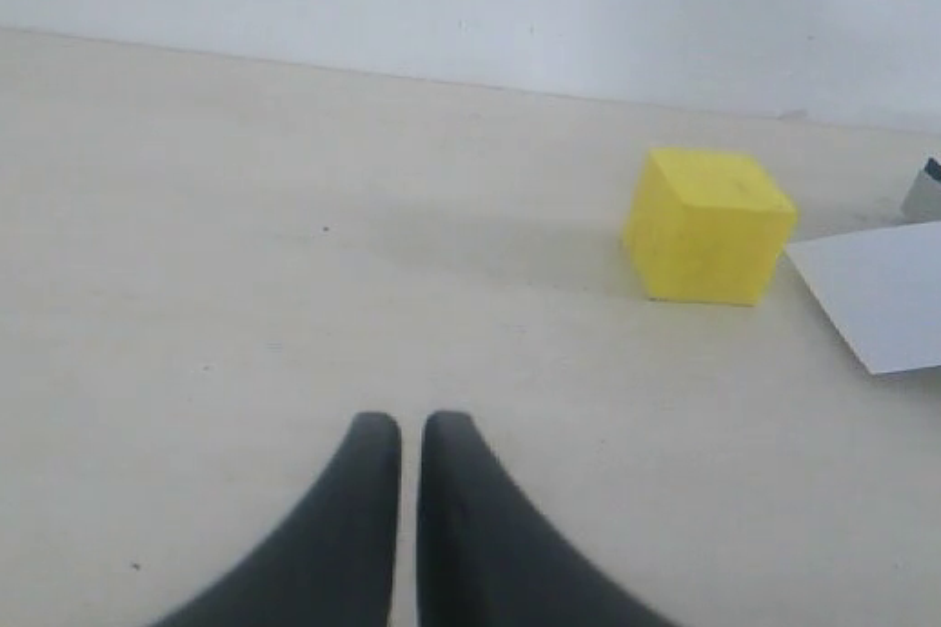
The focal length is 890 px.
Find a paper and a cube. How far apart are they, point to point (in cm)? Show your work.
Paper: at (912, 293), depth ≈ 47.0 cm
Cube: at (711, 218), depth ≈ 45.0 cm
Difference in the image plane ≈ 11.7 cm
Depth difference = 47.0 - 45.0 = 2.0 cm
Distance = √(difference in the image plane² + depth difference²) = √(11.7² + 2.0²) = 11.9 cm
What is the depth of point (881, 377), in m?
0.447
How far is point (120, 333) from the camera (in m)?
0.399
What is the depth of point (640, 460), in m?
0.373
